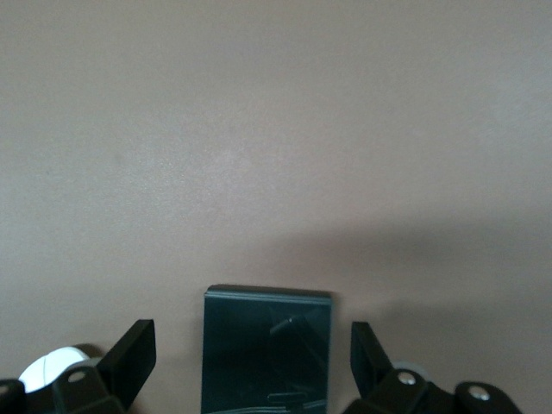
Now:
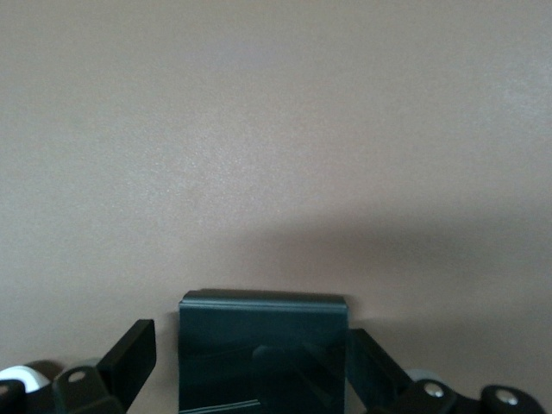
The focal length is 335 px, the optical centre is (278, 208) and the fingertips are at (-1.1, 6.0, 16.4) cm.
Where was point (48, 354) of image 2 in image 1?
[90, 338]
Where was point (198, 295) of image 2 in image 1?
[219, 288]
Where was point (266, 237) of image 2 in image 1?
[272, 243]
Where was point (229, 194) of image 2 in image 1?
[243, 206]
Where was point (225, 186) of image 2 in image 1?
[239, 200]
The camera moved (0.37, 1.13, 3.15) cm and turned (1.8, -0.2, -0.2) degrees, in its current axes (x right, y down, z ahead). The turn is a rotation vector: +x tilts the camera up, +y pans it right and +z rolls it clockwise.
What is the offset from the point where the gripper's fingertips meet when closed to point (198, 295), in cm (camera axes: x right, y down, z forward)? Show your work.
In image 1: (219, 288)
Lens distortion: small
Without the rotation = (219, 288) rotated by (-1.8, 0.2, 0.2) degrees = (219, 299)
Disparity in x = 219 - 198 = 21 px
Pixels from centre = 219 - 278 = -59 px
Depth = (focal length × move right - pixels from centre × move ahead) / disparity = (335 × 0.37 - (-59) × 3.15) / 21 = (123.95 - (-185.85)) / 21 = 309.8 / 21 = 14.8 cm
Right of the camera = (x - centre x) × depth / focal length = (198 - 278) × 14.8 / 335 = -3.5 cm
Down from the camera = (y - centre y) × depth / focal length = (295 - 208) × 14.8 / 335 = 3.8 cm
Offset = (right, down, depth) - fingertips = (-3.5, 3.8, 14.8) - (-1.1, 6.0, 16.4) = (-2.4, -2.2, -1.6) cm
Between the fingers? no
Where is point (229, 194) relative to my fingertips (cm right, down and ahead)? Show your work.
In image 1: (243, 206)
Lens distortion: small
Without the rotation = (243, 206) rotated by (-1.8, 0.2, 0.2) degrees = (244, 216)
Disparity in y = 216 - 194 = 22 px
Pixels from centre = 216 - 208 = 8 px
Depth = (focal length × move down - pixels from centre × move ahead) / disparity = (335 × 1.13 - 8 × 3.15) / 22 = (378.55 - 25.2) / 22 = 353.35 / 22 = 16.1 cm
Right of the camera = (x - centre x) × depth / focal length = (229 - 278) × 16.1 / 335 = -2.4 cm
Down from the camera = (y - centre y) × depth / focal length = (194 - 208) × 16.1 / 335 = -0.7 cm
Offset = (right, down, depth) - fingertips = (-2.4, -0.7, 16.1) - (-1.1, 6.0, 16.4) = (-1.3, -6.7, -0.3) cm
Between the fingers? no
